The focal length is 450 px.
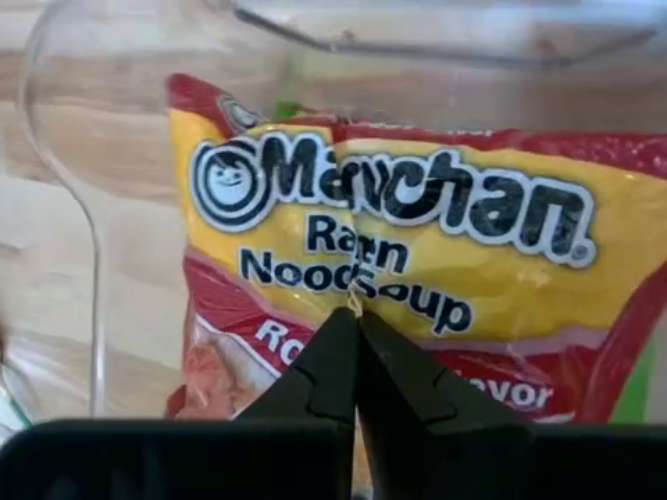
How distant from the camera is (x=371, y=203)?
0.10m

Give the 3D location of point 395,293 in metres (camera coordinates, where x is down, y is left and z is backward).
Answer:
(0.009, -0.013, -0.097)

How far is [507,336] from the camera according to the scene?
0.09 m

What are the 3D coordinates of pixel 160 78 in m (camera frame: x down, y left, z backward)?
(-0.082, 0.083, -0.213)

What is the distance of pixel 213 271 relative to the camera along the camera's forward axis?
11.3 centimetres

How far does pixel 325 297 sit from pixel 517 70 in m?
0.11

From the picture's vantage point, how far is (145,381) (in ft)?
0.82

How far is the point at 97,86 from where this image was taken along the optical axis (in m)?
0.23

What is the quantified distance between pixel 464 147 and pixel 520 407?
0.179ft

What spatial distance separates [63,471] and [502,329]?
8.0cm

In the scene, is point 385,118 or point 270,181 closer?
point 270,181

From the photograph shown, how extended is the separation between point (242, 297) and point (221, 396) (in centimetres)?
2.9

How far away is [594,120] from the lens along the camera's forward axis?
0.498ft

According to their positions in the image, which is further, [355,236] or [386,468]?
[355,236]

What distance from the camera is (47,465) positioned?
34 millimetres

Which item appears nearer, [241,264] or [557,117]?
[241,264]

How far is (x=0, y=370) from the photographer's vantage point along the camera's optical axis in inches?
11.79

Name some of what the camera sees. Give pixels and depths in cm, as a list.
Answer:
- red ramen pack [427,238]: 9.2 cm
